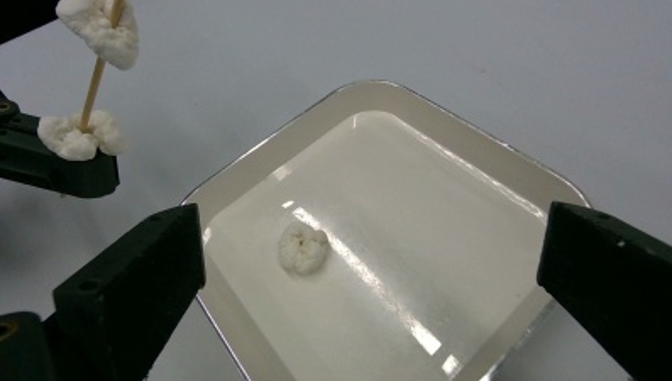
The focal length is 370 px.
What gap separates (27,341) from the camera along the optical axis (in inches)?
1.95

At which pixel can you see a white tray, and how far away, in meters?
(486, 148), 0.179 meters

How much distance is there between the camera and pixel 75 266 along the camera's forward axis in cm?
19.8

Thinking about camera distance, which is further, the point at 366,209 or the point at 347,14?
the point at 347,14

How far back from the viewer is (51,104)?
295 millimetres

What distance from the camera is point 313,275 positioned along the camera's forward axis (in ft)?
0.556

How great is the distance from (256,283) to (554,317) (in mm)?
127

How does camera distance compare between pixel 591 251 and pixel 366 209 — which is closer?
pixel 591 251

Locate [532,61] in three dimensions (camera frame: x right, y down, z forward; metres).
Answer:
(0.123, -0.081, 0.230)

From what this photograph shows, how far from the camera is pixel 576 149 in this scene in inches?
7.38

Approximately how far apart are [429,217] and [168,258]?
5.07 inches

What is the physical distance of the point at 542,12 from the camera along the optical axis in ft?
0.843

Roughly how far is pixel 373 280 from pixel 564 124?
13.5 centimetres

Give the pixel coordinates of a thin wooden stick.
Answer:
(95, 78)

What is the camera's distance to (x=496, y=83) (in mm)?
224

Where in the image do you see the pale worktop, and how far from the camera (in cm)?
(486,39), 25.1 cm

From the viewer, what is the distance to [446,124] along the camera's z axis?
7.60 inches

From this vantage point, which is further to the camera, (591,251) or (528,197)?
(528,197)

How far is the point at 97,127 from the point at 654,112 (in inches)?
10.48

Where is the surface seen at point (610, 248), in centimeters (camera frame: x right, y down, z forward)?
(5.4, 1.1, 7.2)
